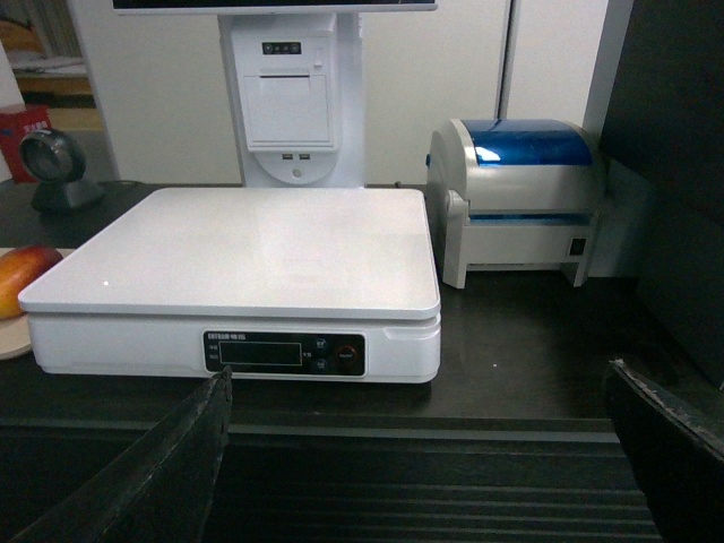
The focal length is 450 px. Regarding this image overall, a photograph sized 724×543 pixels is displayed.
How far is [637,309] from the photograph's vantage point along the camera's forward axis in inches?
20.16

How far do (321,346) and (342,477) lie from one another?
13.3cm

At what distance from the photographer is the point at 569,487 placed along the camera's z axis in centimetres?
40.9

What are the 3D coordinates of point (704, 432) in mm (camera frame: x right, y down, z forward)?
(56, 25, 78)

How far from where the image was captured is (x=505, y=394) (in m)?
0.40

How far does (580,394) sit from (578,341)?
8.1 cm

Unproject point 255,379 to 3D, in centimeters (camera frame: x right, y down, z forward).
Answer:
(-10.5, 8.5, 40.8)

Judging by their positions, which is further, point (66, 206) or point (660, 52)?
point (66, 206)

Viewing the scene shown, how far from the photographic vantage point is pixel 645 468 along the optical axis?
0.09 m

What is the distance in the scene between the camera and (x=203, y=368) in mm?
383

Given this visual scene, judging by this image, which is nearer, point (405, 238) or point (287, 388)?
point (287, 388)

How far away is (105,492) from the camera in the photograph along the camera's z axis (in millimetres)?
67

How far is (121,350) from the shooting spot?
0.38 metres

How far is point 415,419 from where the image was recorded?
14.87 inches

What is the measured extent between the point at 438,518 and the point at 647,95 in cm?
43.1

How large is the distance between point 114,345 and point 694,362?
0.52 meters

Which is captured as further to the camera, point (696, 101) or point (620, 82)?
point (620, 82)
